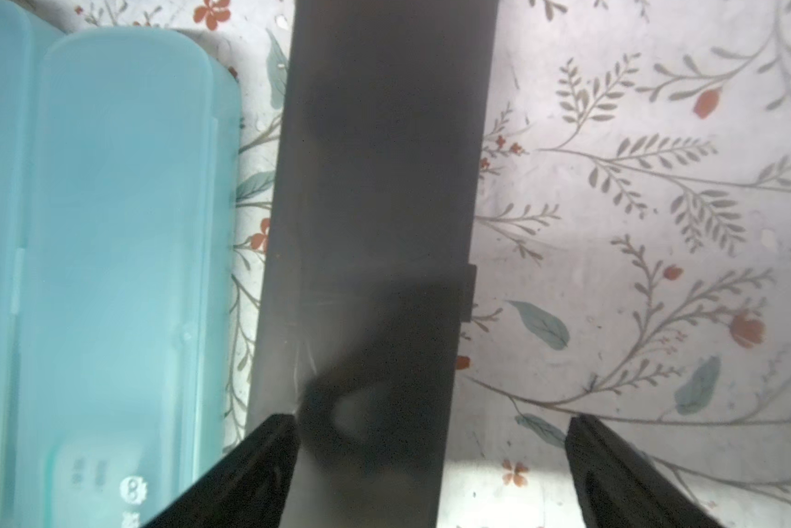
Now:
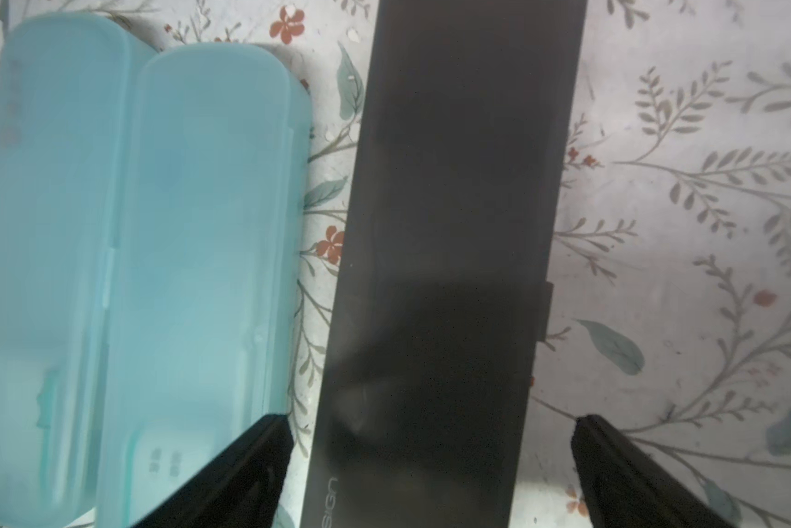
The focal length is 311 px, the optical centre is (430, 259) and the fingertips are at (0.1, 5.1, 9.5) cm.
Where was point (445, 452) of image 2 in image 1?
[382, 436]
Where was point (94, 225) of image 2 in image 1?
out of view
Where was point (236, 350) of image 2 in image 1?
[163, 351]
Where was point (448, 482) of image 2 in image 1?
[386, 465]
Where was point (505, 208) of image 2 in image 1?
[432, 194]
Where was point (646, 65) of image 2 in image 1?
[565, 56]
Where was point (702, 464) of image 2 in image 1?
[622, 427]
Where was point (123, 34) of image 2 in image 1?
[24, 15]
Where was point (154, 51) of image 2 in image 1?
[63, 34]
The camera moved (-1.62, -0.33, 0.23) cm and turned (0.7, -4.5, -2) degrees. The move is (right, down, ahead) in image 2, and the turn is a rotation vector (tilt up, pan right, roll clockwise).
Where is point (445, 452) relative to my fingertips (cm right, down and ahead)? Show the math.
Match in image 1: (382, 436)
Lens distortion: small
With the camera's turn undone = (382, 436) rotated by (-0.7, 4.5, 2) degrees = (400, 438)
Shift in x = 400 - 445 = -45 px
Pixels from centre = 400 - 430 = -30 px
Depth = (focal length * move right - pixels from centre * move ahead) / shift = (311 * (-1.62) - (-30) * 0.23) / (-45) = (-503.82 - (-6.9)) / (-45) = -496.92 / (-45) = 11.0 cm
Right of the camera: about 0.5 cm
Down from the camera: about 6.4 cm
From the fingertips = (right, down, depth) - fingertips = (0.5, 6.4, 11.0) - (0.1, 5.1, 9.5) = (0.4, 1.3, 1.5) cm
Would the fingertips close on that exact spot? no
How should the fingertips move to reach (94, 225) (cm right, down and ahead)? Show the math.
Match in image 1: out of view, so can't triangulate
Depth: about 14.0 cm
Right of the camera: about -15.2 cm
Down from the camera: about -1.4 cm
From the fingertips = (right, down, depth) - fingertips = (-15.2, -1.4, 14.0) - (0.1, 5.1, 9.5) = (-15.3, -6.5, 4.5) cm
Would the fingertips close on that exact spot? no
